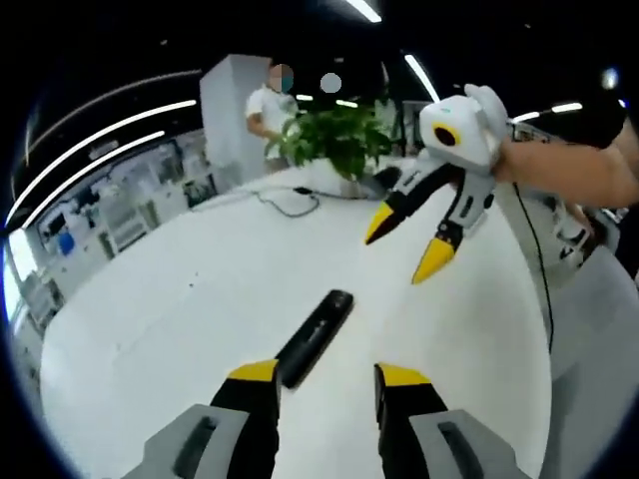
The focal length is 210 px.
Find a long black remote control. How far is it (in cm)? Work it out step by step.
Pixel: (307, 344)
Edges: (300, 326), (326, 346)
Size in pixels = √((326 - 300)² + (346 - 326)²) = 33 px
True size ≈ 3.9 cm
Depth = focal length × true size / size in pixels = 210 × 3.9 / 33 = 24.8 cm
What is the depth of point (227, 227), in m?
0.566
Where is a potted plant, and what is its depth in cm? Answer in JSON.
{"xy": [342, 135], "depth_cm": 51.1}
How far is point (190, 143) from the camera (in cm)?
213.2
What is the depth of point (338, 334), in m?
0.257
